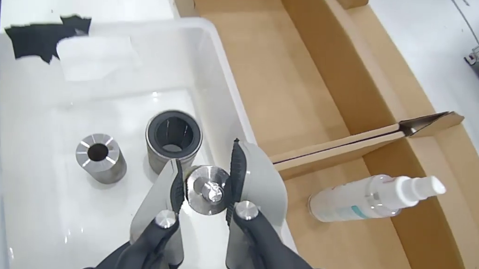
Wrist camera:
Before I do anything, I need to know how wide the spray bottle is. Measure in inches.
Answer: 1.6
Roughly how long would you say the spray bottle is, in inches?
Answer: 5.5
The dark sleeve is how far from the camera, in inches?
Answer: 9.5
Length of the straight line joining the dark sleeve @ (172, 143) and the spray bottle @ (371, 198), in inches?
Answer: 7.9
